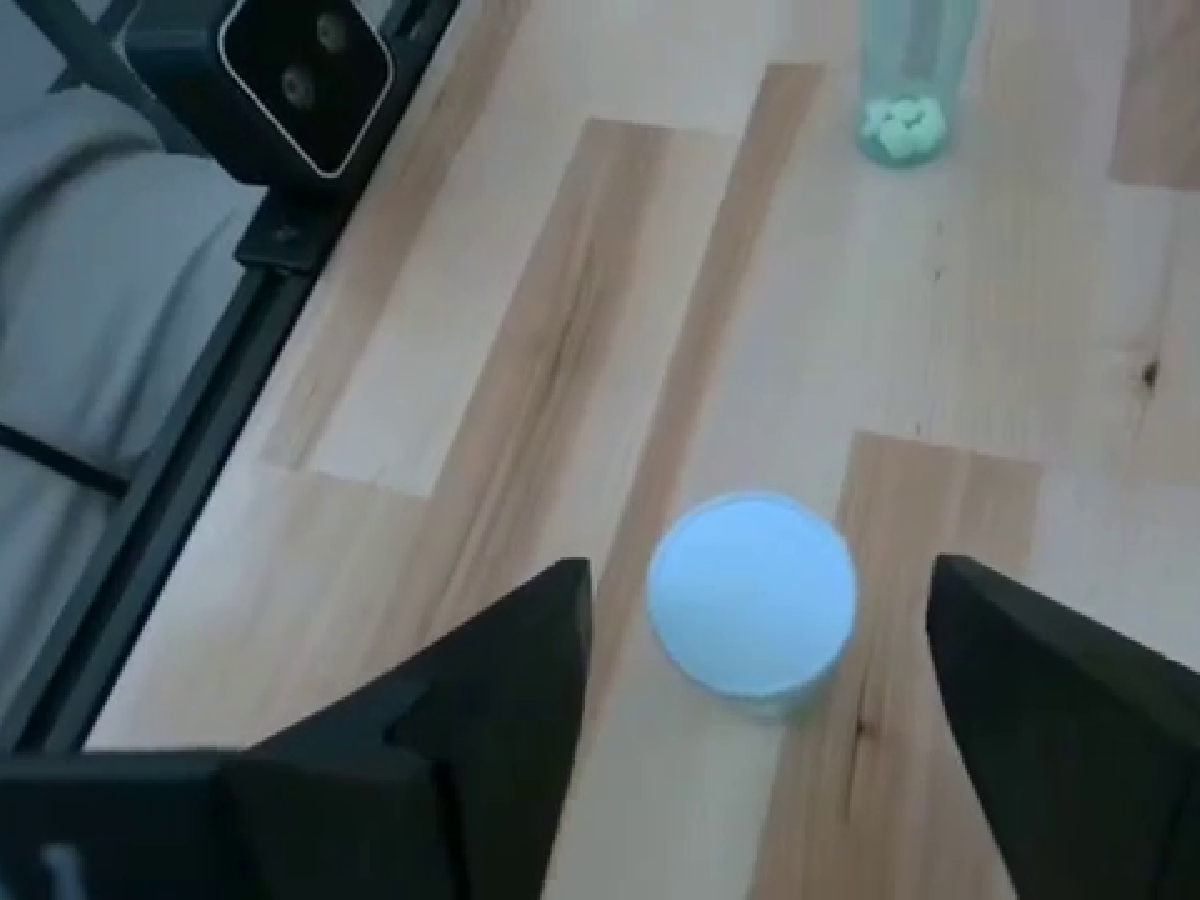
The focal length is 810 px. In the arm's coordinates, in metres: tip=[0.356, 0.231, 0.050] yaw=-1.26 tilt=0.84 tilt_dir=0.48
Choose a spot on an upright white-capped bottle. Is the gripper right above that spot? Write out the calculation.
Upright white-capped bottle: at (751, 593)
Where the gripper would land: (766, 593)
Gap right in the picture ≈ -0.002 m
Gap up in the picture ≈ -0.003 m
Picture right, in the arm's axes = (cos(yaw), sin(yaw)) = (cos(-1.26), sin(-1.26)) = (0.306, -0.952)
Picture up, in the arm's axes = (-sin(yaw), cos(yaw)) = (0.952, 0.306)
Move = gap right * picture right + gap up * picture up = -0.002 * (0.306, -0.952) + (-0.003) * (0.952, 0.306) = (-0.003, 0.001) m
New position = tip + move = (0.356, 0.231) + (-0.003, 0.001) = (0.353, 0.232) m
Length of the move = sqrt((-0.003)^2 + 0.001^2) = 0.003 m
Lined up (within 0.02 m)? 0.003 < 0.02, so yes
